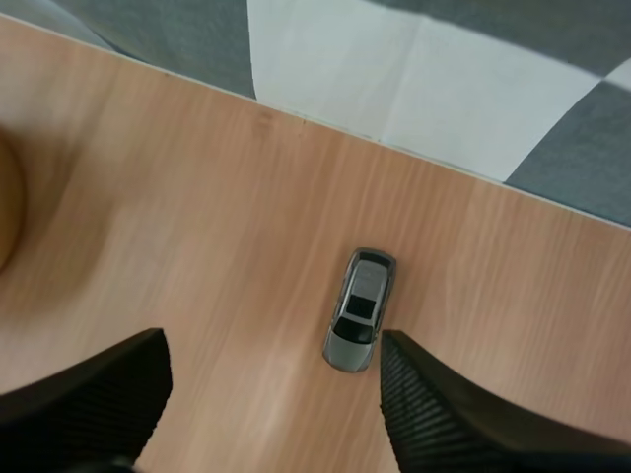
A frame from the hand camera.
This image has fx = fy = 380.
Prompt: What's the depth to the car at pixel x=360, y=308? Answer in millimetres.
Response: Depth: 198 mm.

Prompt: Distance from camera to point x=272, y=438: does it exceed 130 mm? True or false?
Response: True.

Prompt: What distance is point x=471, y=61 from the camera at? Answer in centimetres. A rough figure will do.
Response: Close to 17 cm.

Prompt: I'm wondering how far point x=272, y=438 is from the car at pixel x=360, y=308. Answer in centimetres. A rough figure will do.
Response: Roughly 9 cm.

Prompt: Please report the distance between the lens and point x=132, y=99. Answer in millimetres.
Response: Somewhere near 238 mm.

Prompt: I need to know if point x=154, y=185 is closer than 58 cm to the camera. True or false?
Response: True.

